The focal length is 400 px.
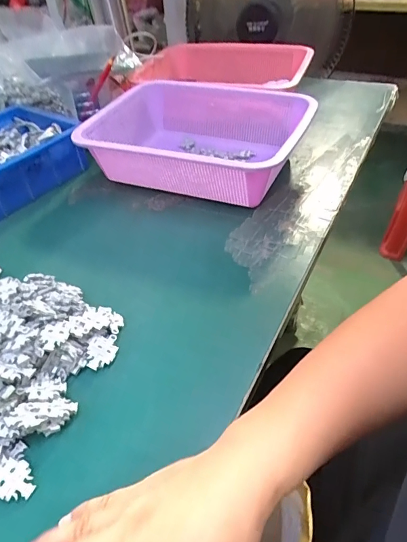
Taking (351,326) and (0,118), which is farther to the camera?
(0,118)

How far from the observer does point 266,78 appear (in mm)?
803

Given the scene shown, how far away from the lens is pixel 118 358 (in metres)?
0.370

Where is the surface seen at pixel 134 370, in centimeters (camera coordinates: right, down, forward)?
(-6.3, 9.1, 36.6)

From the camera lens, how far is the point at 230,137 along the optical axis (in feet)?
2.134

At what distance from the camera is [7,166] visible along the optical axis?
20.87 inches

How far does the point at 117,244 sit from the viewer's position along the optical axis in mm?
505

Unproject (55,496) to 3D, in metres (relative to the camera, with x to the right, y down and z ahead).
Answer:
(-0.106, 0.161, 0.287)

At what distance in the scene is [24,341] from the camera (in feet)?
1.131

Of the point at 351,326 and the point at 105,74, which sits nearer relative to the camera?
the point at 351,326

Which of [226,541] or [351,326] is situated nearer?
[226,541]

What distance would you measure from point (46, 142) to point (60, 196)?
0.076m

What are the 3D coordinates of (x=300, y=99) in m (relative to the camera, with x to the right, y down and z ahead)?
(0.135, -0.241, 0.562)

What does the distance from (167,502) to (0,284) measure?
0.899 feet

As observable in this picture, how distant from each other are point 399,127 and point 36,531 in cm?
245.5

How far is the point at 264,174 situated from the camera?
455mm

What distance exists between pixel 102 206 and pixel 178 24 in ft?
1.412

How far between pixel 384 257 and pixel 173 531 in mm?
1450

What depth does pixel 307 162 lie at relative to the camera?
1.980 feet

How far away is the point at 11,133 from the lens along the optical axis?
579 millimetres

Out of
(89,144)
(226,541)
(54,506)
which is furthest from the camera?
(89,144)

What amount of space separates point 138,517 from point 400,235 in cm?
145.0

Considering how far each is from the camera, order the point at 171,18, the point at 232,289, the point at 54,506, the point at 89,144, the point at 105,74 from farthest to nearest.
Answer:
the point at 171,18 → the point at 105,74 → the point at 89,144 → the point at 232,289 → the point at 54,506
